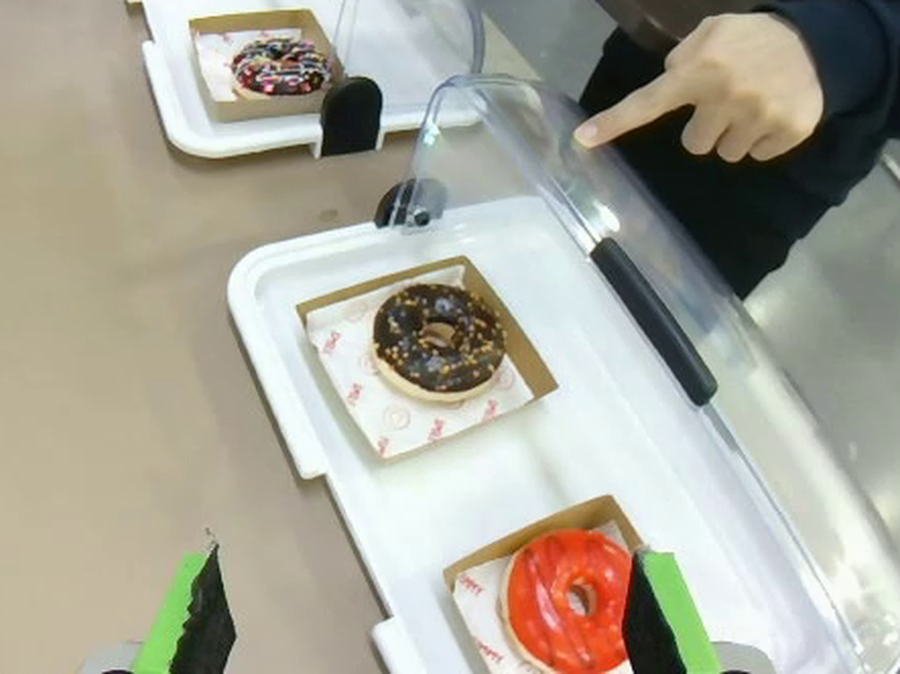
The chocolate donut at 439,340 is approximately 9.1 centimeters in width.
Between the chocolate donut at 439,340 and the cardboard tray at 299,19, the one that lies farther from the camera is the cardboard tray.
